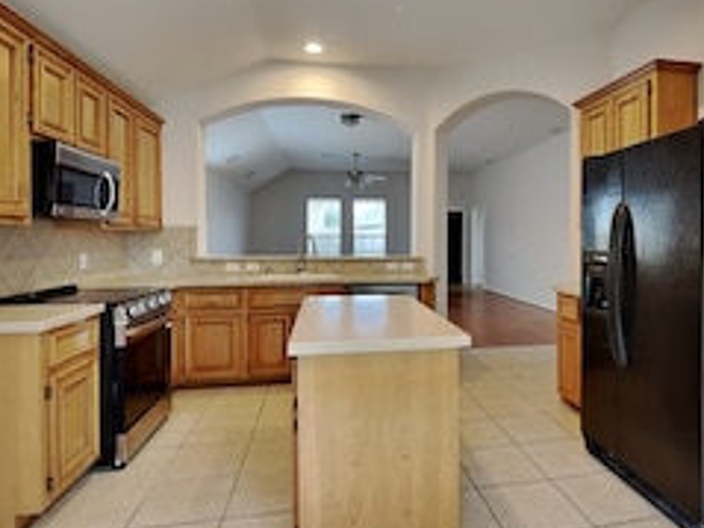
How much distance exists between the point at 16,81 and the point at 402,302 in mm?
2183

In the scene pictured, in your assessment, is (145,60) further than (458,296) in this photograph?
No

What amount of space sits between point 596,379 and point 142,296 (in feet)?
8.42

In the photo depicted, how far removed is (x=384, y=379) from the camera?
208 cm

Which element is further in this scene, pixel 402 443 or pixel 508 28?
pixel 508 28

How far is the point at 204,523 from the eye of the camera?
2.56 meters

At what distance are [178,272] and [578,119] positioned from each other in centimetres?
345

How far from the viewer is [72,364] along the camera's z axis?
2768 millimetres

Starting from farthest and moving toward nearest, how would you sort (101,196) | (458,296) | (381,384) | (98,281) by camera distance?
(458,296)
(98,281)
(101,196)
(381,384)

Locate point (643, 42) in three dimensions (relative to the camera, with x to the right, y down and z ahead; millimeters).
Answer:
(2079, -1569, 3492)

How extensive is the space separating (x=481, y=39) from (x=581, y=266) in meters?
2.05

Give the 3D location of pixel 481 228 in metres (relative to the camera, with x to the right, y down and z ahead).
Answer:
(2.82, -0.83, 11.13)

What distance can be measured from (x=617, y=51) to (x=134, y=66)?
357 cm

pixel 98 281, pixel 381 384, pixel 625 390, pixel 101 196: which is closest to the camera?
pixel 381 384

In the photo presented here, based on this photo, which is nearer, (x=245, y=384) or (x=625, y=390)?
(x=625, y=390)

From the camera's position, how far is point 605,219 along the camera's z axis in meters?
2.73

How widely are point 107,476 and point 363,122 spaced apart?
17.4ft

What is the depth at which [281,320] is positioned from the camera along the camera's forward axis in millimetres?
4507

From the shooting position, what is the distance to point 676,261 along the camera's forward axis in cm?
216

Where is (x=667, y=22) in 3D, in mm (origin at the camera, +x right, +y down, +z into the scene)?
(2082, -1589, 3208)

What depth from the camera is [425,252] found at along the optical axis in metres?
5.03

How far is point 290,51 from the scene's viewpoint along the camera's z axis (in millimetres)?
4518

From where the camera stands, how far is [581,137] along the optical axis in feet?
12.3
